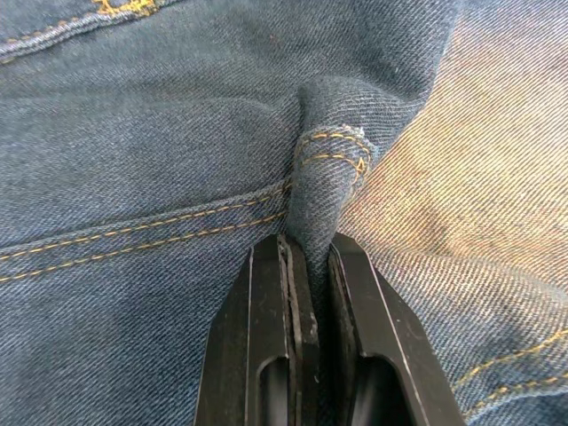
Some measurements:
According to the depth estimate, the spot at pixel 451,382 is 8 cm from the camera.
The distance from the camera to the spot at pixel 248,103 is 11 cm.
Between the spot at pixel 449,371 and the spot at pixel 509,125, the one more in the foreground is the spot at pixel 449,371.
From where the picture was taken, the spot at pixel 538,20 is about 13 cm away.
